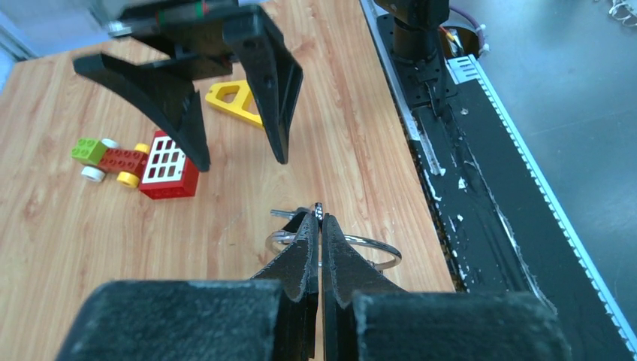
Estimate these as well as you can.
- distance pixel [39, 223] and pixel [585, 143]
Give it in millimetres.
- around 734 mm
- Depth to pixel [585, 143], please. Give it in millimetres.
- around 386 mm
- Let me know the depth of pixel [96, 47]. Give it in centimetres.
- around 64.5 cm
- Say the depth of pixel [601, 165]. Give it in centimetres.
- around 37.0 cm
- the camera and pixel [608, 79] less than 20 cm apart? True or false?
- false
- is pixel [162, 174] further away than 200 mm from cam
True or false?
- true
